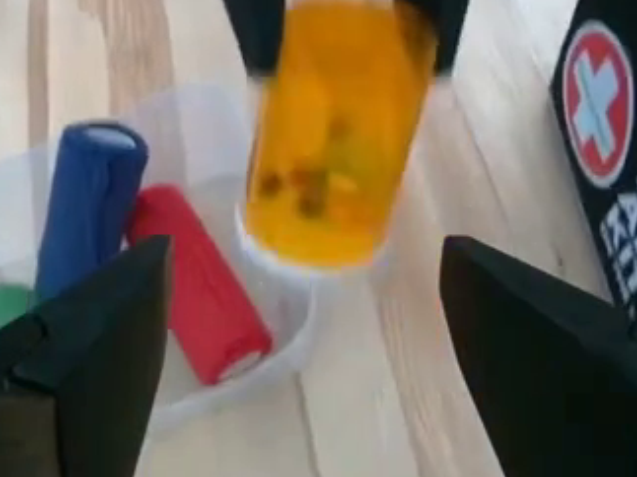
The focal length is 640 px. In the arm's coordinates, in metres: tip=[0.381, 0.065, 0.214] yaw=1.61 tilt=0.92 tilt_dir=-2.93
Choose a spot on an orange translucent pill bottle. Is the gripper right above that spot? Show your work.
Orange translucent pill bottle: at (346, 89)
Where the gripper would land: (376, 432)
Gap right in the picture ≈ 0.009 m (measured in the arm's xy plane; from this camera angle, the point appears left of the landing spot)
Gap up in the picture ≈ 0.040 m
Picture right, in the arm's axes = (cos(yaw), sin(yaw)) = (cos(1.61), sin(1.61)) = (-0.039, 0.999)
Picture up, in the arm's axes = (-sin(yaw), cos(yaw)) = (-0.999, -0.039)
Move = gap right × picture right + gap up × picture up = 0.009 × (-0.039, 0.999) + 0.040 × (-0.999, -0.039) = (-0.040, 0.007) m
New position = tip + move = (0.381, 0.065) + (-0.040, 0.007) = (0.341, 0.072) m
Length of the move = √((-0.040)² + 0.007²) = 0.041 m
Lined up (within 0.02 m)? 0.041 ≥ 0.02, so no
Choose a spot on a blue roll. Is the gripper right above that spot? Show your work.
Blue roll: at (103, 154)
Where the gripper would land: (376, 432)
Gap right in the picture ≈ -0.107 m
Gap up in the picture ≈ 0.107 m
Picture right, in the arm's axes = (cos(yaw), sin(yaw)) = (cos(1.61), sin(1.61)) = (-0.039, 0.999)
Picture up, in the arm's axes = (-sin(yaw), cos(yaw)) = (-0.999, -0.039)
Move = gap right × picture right + gap up × picture up = -0.107 × (-0.039, 0.999) + 0.107 × (-0.999, -0.039) = (-0.103, -0.111) m
New position = tip + move = (0.381, 0.065) + (-0.103, -0.111) = (0.278, -0.046) m
Length of the move = √((-0.103)² + (-0.111)²) = 0.151 m
Lined up (within 0.02 m)? 0.151 ≥ 0.02, so no
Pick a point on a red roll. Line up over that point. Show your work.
Red roll: at (217, 326)
Where the gripper would land: (376, 432)
Gap right in the picture ≈ -0.065 m
Gap up in the picture ≈ 0.042 m
Picture right, in the arm's axes = (cos(yaw), sin(yaw)) = (cos(1.61), sin(1.61)) = (-0.039, 0.999)
Picture up, in the arm's axes = (-sin(yaw), cos(yaw)) = (-0.999, -0.039)
Move = gap right × picture right + gap up × picture up = -0.065 × (-0.039, 0.999) + 0.042 × (-0.999, -0.039) = (-0.039, -0.067) m
New position = tip + move = (0.381, 0.065) + (-0.039, -0.067) = (0.342, -0.002) m
Length of the move = √((-0.039)² + (-0.067)²) = 0.078 m
Lined up already (within 0.02 m)? 0.078 ≥ 0.02, so no
